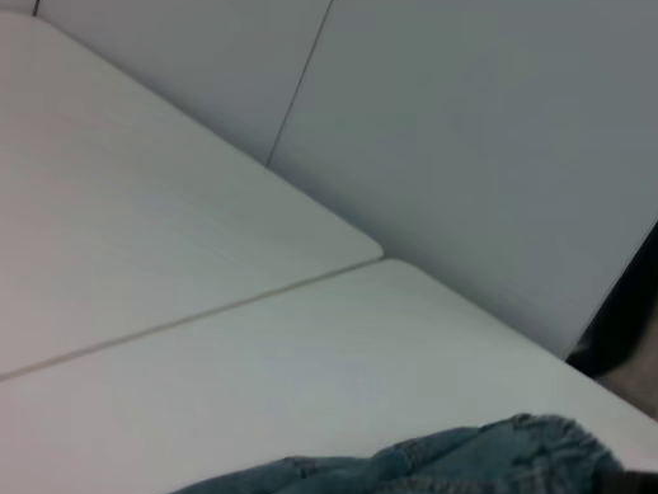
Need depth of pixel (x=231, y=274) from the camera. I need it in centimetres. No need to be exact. 59 centimetres
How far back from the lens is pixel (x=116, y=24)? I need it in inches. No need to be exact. 36 inches
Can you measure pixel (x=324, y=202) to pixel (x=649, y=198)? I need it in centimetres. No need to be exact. 32 centimetres
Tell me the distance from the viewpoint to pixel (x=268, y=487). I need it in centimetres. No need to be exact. 39 centimetres
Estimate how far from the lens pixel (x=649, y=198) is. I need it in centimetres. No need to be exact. 66 centimetres
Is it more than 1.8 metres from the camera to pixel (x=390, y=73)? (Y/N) N
